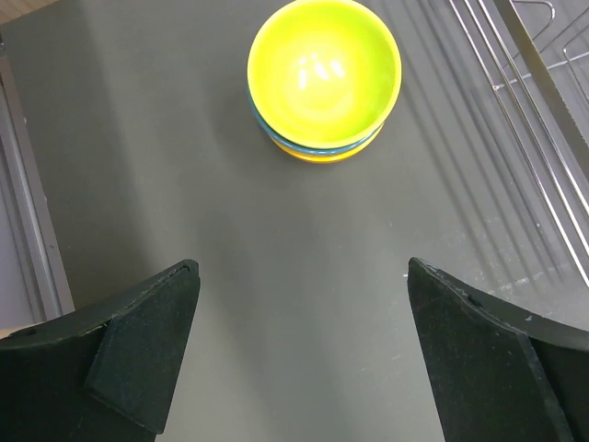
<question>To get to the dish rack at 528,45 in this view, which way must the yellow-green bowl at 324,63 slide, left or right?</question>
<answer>right</answer>
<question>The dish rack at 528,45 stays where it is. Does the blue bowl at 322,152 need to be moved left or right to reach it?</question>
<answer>right</answer>
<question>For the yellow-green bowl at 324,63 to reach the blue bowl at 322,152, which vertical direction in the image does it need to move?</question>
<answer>down</answer>
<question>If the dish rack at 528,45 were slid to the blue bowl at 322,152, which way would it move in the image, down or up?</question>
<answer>down</answer>
